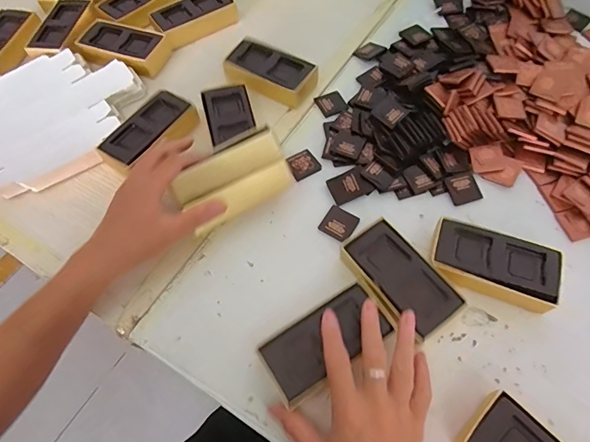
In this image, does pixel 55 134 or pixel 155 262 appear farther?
pixel 55 134

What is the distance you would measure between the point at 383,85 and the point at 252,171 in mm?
237

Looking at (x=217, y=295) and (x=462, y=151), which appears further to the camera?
(x=462, y=151)

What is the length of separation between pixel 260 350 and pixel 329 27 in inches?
18.55

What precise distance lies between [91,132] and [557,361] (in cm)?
54.7

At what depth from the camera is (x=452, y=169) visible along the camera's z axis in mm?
457

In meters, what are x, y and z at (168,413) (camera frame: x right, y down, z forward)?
(-0.368, 0.559, 1.180)

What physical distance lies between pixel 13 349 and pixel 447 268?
0.392 meters

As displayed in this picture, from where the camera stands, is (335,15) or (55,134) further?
(335,15)

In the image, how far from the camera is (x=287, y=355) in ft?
1.147

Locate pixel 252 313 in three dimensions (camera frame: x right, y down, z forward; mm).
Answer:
(-41, 90, 396)

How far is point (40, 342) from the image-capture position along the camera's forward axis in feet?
1.167

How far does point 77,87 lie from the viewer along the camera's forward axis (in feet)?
1.741

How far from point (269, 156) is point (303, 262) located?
0.371ft

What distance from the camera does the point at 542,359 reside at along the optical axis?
367mm

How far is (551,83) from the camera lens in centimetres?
49.7

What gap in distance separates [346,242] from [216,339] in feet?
0.508

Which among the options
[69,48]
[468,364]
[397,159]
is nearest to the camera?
[468,364]

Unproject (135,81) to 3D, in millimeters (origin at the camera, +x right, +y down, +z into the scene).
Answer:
(-209, -182, 533)

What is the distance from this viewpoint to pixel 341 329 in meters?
0.358

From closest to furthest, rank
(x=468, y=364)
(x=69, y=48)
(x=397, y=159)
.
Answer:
(x=468, y=364) → (x=397, y=159) → (x=69, y=48)

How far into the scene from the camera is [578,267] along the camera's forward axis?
0.410 metres

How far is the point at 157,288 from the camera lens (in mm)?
414
